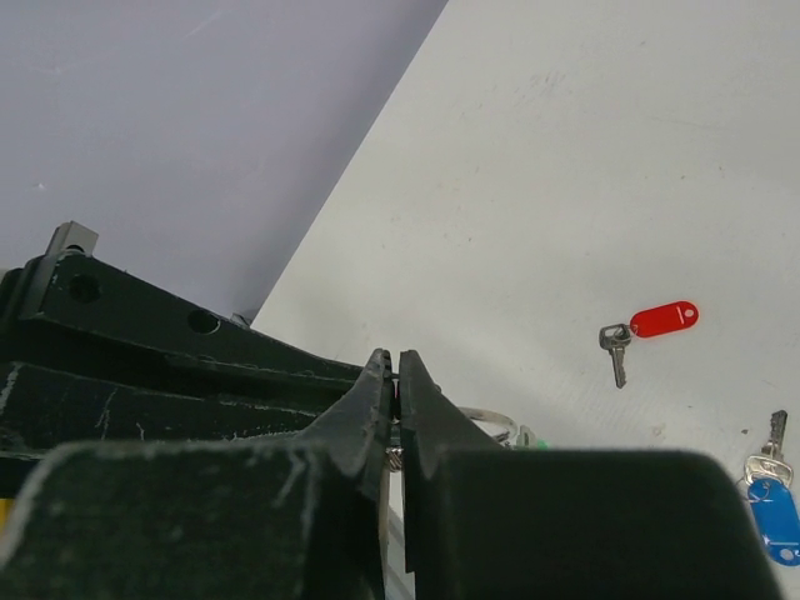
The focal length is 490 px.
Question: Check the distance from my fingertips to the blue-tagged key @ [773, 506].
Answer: 294 mm

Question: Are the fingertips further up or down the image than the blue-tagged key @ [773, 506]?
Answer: up

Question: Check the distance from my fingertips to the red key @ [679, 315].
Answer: 311 mm

